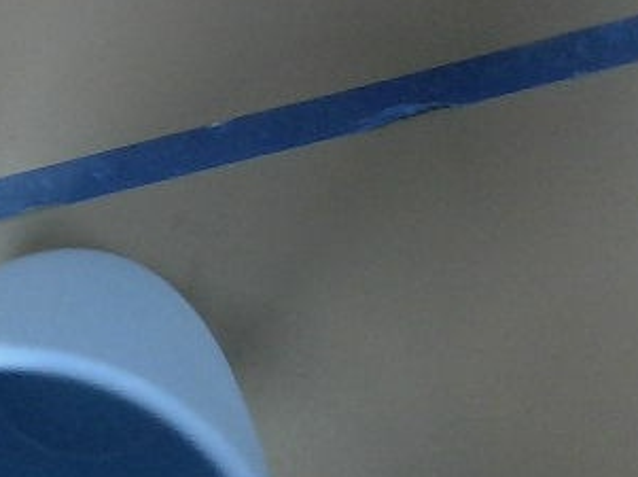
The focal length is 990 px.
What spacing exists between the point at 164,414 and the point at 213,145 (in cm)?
9.6

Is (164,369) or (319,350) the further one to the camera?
(319,350)

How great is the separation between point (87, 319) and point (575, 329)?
0.400ft

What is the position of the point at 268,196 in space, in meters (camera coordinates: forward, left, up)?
(0.222, 0.011, 0.010)

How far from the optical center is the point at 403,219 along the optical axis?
0.226 metres

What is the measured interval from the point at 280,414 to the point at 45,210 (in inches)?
2.85

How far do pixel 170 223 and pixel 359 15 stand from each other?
6.2 cm

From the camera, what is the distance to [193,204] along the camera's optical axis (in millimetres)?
222

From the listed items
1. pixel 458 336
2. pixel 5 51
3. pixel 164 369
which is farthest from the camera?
pixel 458 336

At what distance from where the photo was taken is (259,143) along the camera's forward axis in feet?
0.721

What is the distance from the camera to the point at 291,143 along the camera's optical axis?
0.723 ft

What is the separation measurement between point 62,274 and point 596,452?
0.432 feet

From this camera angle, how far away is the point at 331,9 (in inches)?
8.47

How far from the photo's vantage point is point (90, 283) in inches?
7.42

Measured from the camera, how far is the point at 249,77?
217mm

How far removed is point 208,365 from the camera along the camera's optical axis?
0.181 meters

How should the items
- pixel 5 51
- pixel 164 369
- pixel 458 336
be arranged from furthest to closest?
pixel 458 336 → pixel 5 51 → pixel 164 369

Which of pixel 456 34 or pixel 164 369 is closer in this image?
pixel 164 369

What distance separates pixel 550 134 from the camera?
0.737 ft

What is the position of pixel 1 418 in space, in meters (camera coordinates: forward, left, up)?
(0.225, 0.074, -0.042)

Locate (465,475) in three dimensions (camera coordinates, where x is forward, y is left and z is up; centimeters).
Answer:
(24.0, -3.4, -5.6)

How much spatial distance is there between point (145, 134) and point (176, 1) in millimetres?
30
